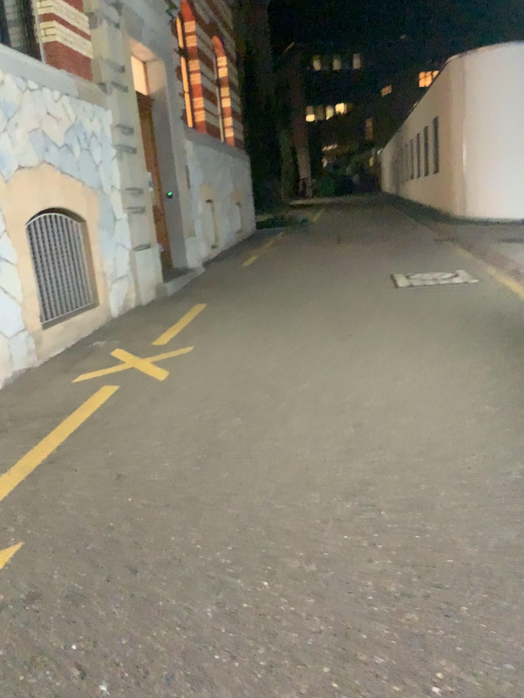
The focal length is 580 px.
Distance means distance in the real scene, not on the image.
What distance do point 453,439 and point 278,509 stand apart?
3.90 feet

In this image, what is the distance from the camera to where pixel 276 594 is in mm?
2170

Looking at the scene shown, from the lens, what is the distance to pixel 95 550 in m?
2.53

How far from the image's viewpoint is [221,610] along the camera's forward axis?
2109 mm

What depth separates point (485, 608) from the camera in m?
2.04

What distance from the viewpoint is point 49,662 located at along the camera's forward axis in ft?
6.32

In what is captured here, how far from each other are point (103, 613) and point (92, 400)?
231 centimetres

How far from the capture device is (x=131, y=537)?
260 centimetres

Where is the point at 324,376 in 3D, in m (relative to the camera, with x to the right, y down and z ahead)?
(0.49, 0.27, 4.47)

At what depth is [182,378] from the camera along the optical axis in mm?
4605

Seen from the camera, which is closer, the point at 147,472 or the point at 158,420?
the point at 147,472

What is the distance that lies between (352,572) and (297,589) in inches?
9.0

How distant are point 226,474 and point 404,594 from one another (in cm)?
123

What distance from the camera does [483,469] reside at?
295 centimetres

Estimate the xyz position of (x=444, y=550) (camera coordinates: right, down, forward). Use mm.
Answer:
(740, 843, 2346)

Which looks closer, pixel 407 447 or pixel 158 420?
pixel 407 447

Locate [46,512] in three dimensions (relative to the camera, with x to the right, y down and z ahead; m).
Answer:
(-1.06, 0.84, 2.88)

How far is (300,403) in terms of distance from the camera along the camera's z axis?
399 centimetres

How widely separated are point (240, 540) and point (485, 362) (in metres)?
2.78

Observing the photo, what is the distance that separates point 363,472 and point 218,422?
1118mm
